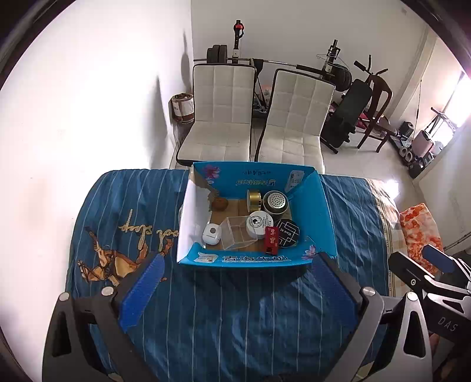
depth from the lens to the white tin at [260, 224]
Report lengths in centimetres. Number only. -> 45.7
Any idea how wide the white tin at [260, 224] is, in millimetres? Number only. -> 55
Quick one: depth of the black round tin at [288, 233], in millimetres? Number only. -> 451
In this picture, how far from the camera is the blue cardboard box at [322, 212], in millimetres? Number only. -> 414
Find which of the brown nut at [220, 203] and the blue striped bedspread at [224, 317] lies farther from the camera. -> brown nut
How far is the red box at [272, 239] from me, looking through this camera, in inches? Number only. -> 16.9
